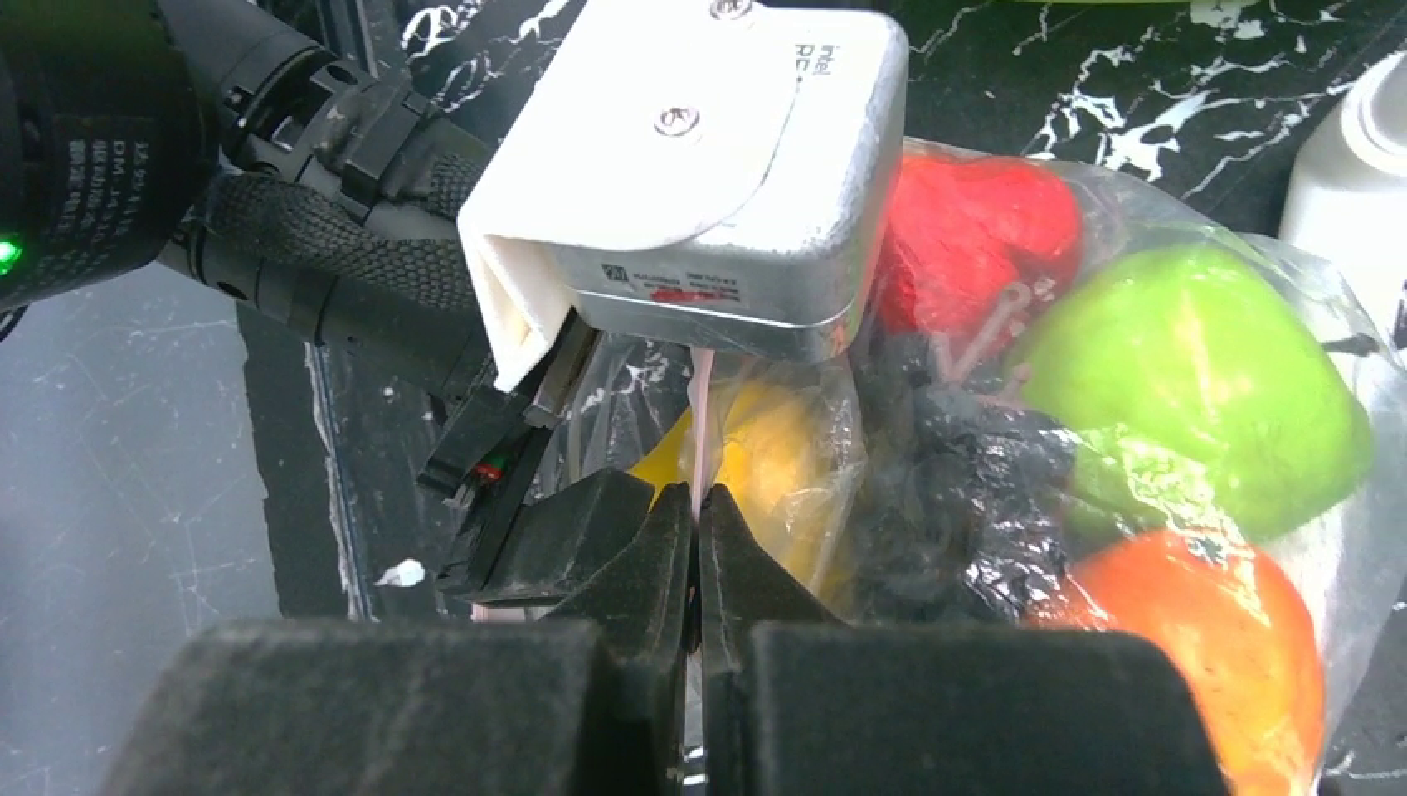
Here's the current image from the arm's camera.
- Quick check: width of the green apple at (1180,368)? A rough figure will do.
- In reality, the green apple at (1180,368) is 0.06 metres wide.
